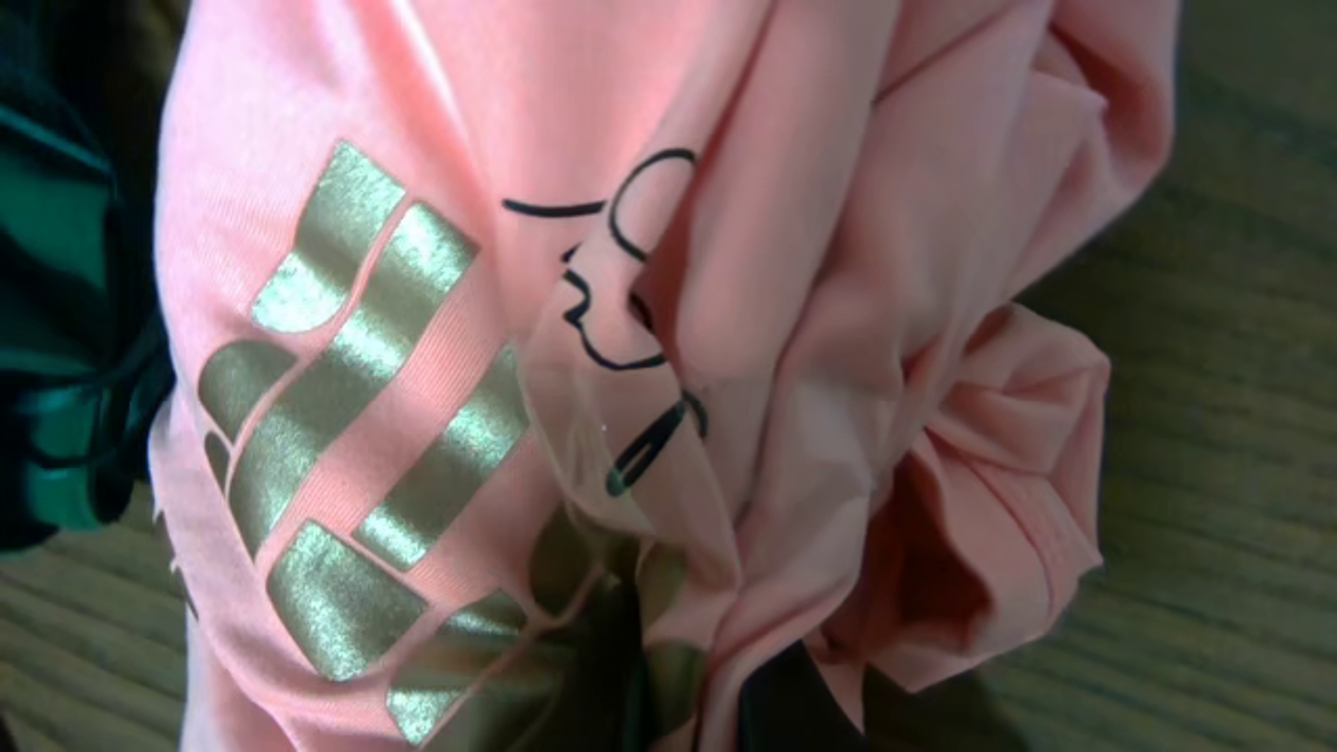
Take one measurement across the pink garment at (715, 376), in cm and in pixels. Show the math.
True span ≈ 12.6 cm
Edge pixels: (180, 376), (1106, 376)
Span in the image = 1106 − 180 = 926 px
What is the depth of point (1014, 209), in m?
0.09
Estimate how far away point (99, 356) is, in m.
0.10
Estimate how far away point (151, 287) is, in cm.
10.5
